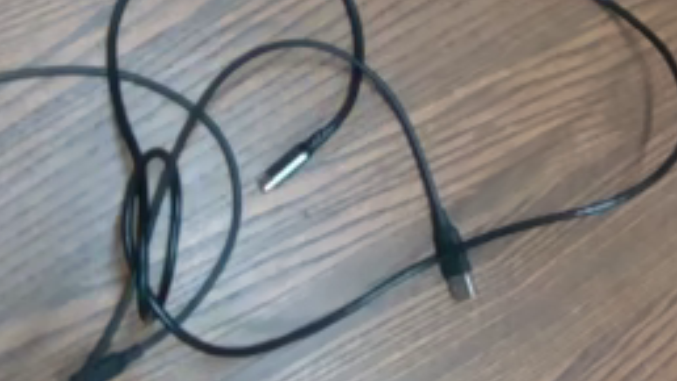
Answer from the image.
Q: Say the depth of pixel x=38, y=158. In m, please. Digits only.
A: 0.422
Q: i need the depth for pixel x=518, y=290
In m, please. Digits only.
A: 0.473
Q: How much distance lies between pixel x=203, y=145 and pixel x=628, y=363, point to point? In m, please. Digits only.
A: 0.269
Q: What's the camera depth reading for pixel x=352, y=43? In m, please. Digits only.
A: 0.469
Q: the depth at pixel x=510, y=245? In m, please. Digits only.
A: 0.475
